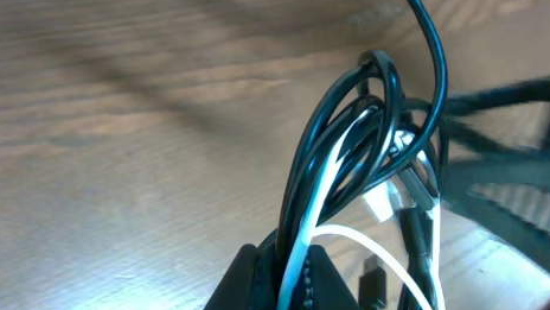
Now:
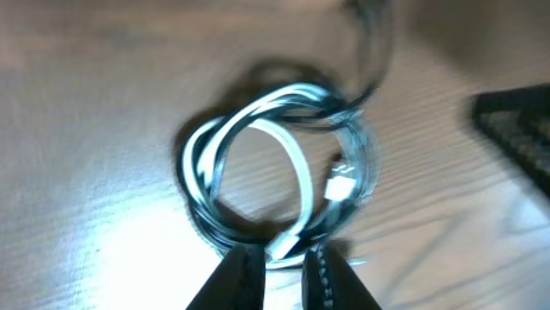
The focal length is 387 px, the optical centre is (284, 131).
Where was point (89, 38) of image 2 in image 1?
[48, 145]
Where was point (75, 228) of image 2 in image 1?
[42, 294]
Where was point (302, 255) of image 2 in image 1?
hidden
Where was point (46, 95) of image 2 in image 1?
[16, 190]
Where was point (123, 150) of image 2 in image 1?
[79, 225]
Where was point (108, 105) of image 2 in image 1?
[65, 192]
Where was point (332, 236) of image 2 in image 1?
hidden
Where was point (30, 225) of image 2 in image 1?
[4, 296]
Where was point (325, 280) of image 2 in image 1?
on the gripper
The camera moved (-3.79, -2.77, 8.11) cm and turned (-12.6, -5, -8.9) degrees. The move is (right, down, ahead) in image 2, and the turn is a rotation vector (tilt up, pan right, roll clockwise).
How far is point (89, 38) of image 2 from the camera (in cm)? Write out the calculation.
In image 1: (48, 145)
Lens distortion: small
Corrected for the turn = (48, 145) rotated by (12.6, 5, 8.9) degrees = (94, 27)
Shift in y = 27 - 38 = -11 px
Pixels from centre = 27 - 131 = -104 px
Depth = (focal length * move down - pixels from centre * move ahead) / shift = (387 * (-2.77) - (-104) * 8.11) / (-11) = (-1071.99 - (-843.44)) / (-11) = -228.55 / (-11) = 20.8 cm
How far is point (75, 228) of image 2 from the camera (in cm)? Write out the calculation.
In image 1: (42, 294)
Lens distortion: small
Corrected for the turn = (42, 294) rotated by (12.6, 5, 8.9) degrees = (84, 164)
Shift in y = 164 - 228 = -64 px
Pixels from centre = 164 - 131 = 33 px
Depth = (focal length * move down - pixels from centre * move ahead) / shift = (387 * (-2.77) - 33 * 8.11) / (-64) = (-1071.99 - 267.63) / (-64) = -1339.62 / (-64) = 20.9 cm
